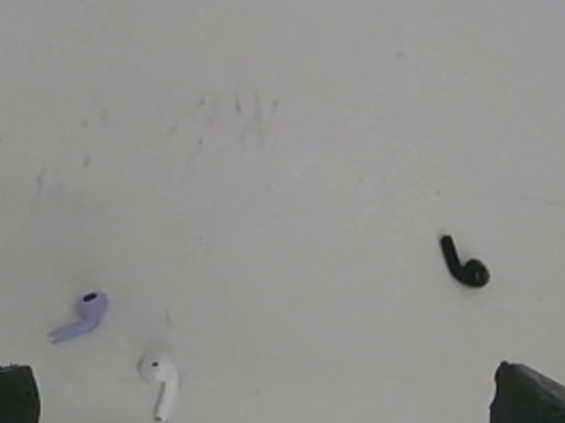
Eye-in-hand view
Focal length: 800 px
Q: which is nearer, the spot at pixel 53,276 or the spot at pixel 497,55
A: The spot at pixel 53,276.
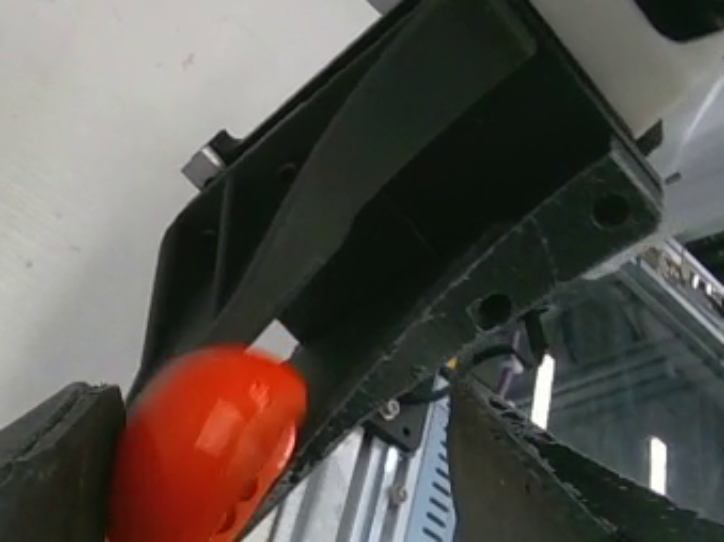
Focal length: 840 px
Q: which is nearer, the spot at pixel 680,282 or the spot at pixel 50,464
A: The spot at pixel 50,464.
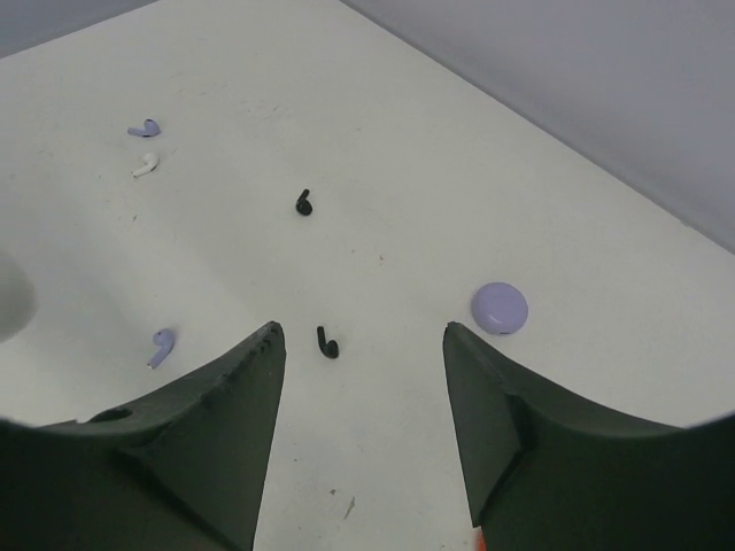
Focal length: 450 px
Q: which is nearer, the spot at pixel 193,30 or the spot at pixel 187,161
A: The spot at pixel 187,161.
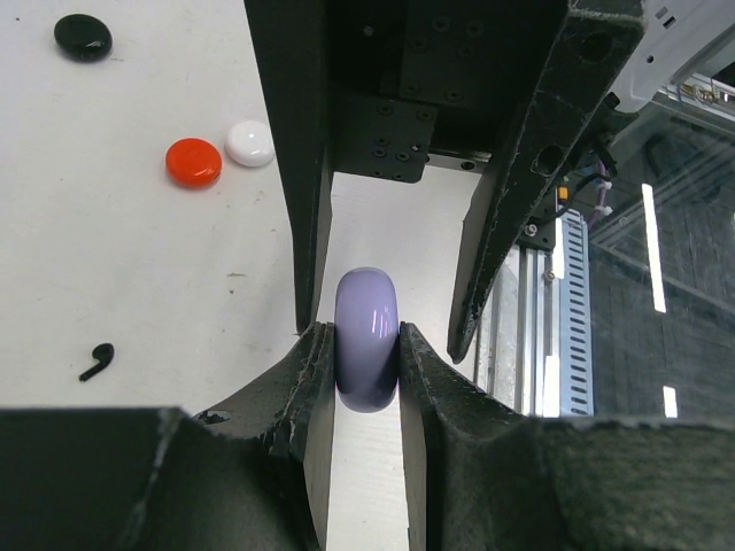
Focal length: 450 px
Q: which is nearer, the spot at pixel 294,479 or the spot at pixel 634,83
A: The spot at pixel 294,479.
